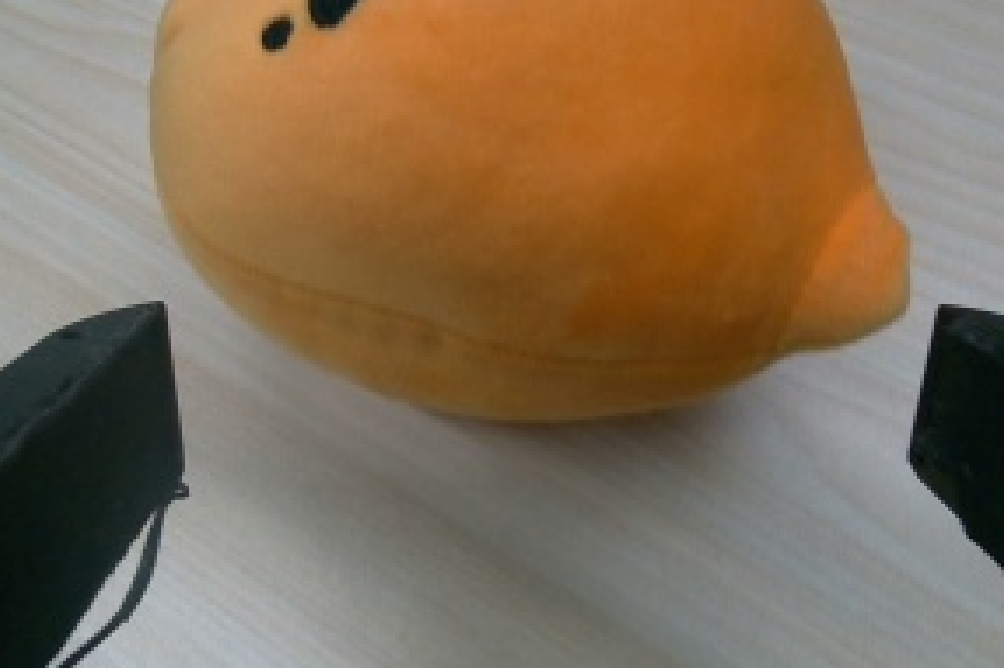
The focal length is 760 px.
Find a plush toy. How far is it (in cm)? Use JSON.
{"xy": [522, 134], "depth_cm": 11.4}
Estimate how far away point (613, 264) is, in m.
0.119
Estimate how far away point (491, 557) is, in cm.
17.6
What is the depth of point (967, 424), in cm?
8.2
